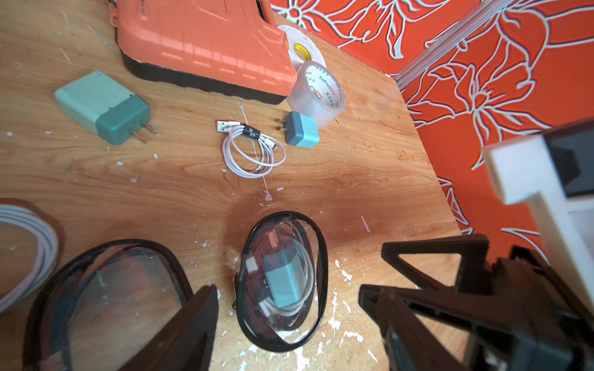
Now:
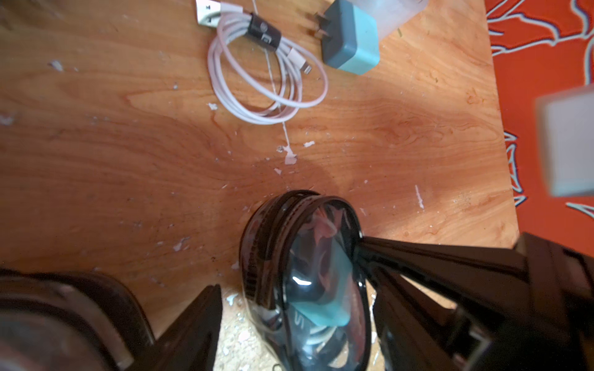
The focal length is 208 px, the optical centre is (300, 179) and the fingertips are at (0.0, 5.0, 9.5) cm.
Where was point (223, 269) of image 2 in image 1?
[229, 260]
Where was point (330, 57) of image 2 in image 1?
[289, 140]
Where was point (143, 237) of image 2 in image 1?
[187, 238]
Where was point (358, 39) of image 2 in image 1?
[304, 130]
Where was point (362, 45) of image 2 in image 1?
[307, 133]
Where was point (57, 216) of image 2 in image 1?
[150, 224]
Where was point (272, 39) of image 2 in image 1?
[255, 135]
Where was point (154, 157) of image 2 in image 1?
[194, 196]
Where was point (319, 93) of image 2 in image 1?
[282, 159]
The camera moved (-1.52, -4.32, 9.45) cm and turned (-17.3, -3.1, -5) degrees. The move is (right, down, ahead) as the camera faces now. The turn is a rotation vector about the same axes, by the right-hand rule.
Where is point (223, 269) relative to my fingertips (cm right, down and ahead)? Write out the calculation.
Match in image 1: (229, 260)
Lens distortion: small
Corrected for the turn = (229, 260) rotated by (17.3, 3.1, 5) degrees = (242, 187)
Disparity in y = 187 - 269 = -82 px
Pixels from centre = 187 - 179 = 8 px
Depth = (focal length × move down - pixels from centre × move ahead) / disparity = (208 × (-4.32) - 8 × 9.45) / (-82) = (-898.56 - 75.6) / (-82) = -974.16 / (-82) = 11.9 cm
Right of the camera ≈ -4.4 cm
Down from the camera ≈ 4.8 cm
Offset = (right, down, depth) - fingertips = (-4.4, 4.8, 11.9) - (0.0, 5.0, 9.5) = (-4.4, -0.2, 2.4) cm
Between the fingers? no
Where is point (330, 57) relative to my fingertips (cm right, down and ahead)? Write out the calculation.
Match in image 1: (289, 140)
Lens distortion: small
Corrected for the turn = (289, 140) rotated by (17.3, 3.1, 5) degrees = (307, 69)
Disparity in x = 307 - 330 = -23 px
Pixels from centre = 307 - 300 = 7 px
Depth = (focal length × move right - pixels from centre × move ahead) / disparity = (208 × (-1.52) - 7 × 9.45) / (-23) = (-316.16 - 66.15) / (-23) = -382.31 / (-23) = 16.6 cm
Right of the camera ≈ 2.4 cm
Down from the camera ≈ -9.1 cm
Offset = (right, down, depth) - fingertips = (2.4, -9.1, 16.6) - (0.0, 5.0, 9.5) = (2.4, -14.1, 7.1) cm
Between the fingers? no
